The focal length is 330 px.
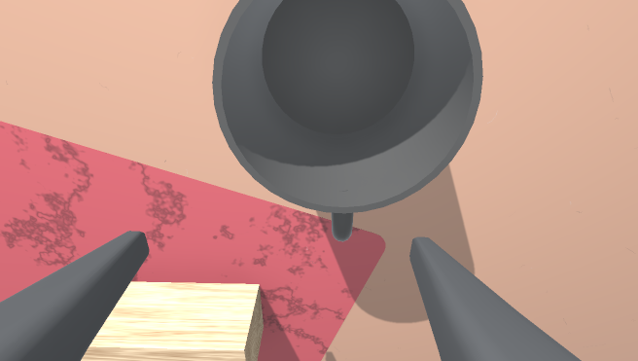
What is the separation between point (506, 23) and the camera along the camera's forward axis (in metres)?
0.180

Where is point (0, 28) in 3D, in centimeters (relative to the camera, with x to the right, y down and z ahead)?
(-17.7, -8.4, 18.5)

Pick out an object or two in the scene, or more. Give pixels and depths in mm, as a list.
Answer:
- block (177, 341): 229 mm
- mug (347, 79): 192 mm

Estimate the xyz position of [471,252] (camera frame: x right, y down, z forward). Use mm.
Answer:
(118, 56, 256)

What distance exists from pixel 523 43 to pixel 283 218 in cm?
18.5

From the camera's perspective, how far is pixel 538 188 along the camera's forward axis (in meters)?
0.228

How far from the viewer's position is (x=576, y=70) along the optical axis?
0.191 m

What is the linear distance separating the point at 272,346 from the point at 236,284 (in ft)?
0.278

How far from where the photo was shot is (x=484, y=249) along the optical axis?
0.836ft

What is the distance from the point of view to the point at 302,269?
0.876 ft

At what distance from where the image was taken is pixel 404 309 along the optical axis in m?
0.288

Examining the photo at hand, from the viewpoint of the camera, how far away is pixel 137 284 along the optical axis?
274mm

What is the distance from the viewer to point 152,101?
0.204 metres
